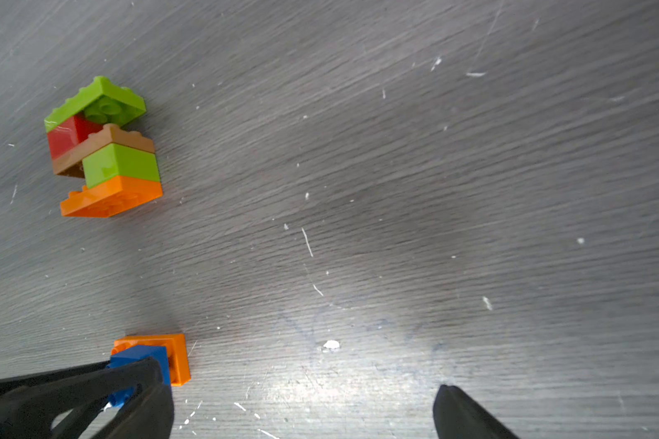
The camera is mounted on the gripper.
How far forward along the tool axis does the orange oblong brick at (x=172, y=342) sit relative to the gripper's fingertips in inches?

about 3.2 inches

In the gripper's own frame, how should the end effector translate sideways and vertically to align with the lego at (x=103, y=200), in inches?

left 5.4 inches and up 1.1 inches

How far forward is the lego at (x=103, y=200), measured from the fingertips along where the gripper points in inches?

about 4.3 inches

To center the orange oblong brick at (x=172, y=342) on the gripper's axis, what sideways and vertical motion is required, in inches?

left 3.8 inches and down 2.3 inches

